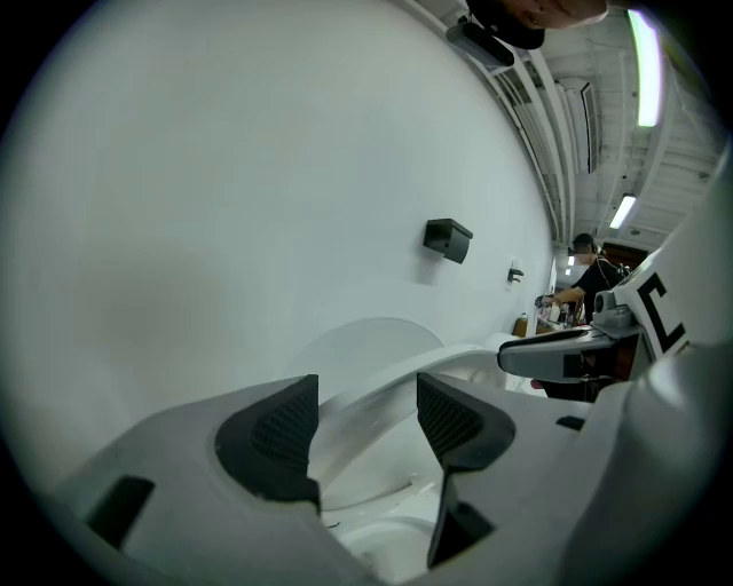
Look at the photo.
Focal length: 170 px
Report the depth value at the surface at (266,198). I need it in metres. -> approximately 0.338 metres
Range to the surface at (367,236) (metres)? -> approximately 0.489 metres
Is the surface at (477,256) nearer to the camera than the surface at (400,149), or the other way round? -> the surface at (400,149)
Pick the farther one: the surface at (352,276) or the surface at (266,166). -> the surface at (352,276)
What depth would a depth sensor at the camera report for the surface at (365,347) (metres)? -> approximately 0.217 metres
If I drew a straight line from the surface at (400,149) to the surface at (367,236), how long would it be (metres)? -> approximately 0.331 metres
